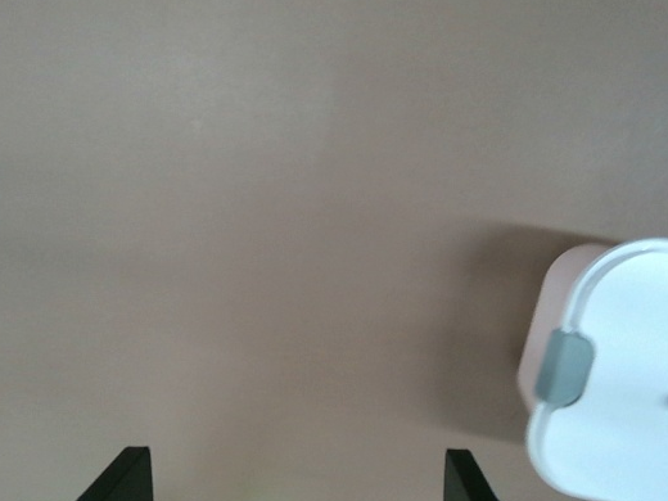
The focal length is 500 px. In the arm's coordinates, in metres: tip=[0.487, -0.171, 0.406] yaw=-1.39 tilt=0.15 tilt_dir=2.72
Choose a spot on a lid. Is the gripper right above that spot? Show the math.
Lid: pixel (631, 429)
Where the gripper would land: (351, 265)
Gap right in the image: about 0.246 m
Gap up in the image: about -0.117 m
Image right, in the arm's axes = (cos(yaw), sin(yaw)) = (cos(-1.39), sin(-1.39)) = (0.180, -0.984)
Image up, in the arm's axes = (-sin(yaw), cos(yaw)) = (0.984, 0.180)
Move = gap right * image right + gap up * image up = 0.246 * (0.180, -0.984) + (-0.117) * (0.984, 0.180) = (-0.071, -0.263) m
New position = tip + move = (0.487, -0.171) + (-0.071, -0.263) = (0.416, -0.434) m
Distance to move = sqrt((-0.071)^2 + (-0.263)^2) = 0.272 m
Lined up (within 0.02 m)? 0.272 >= 0.02, so no
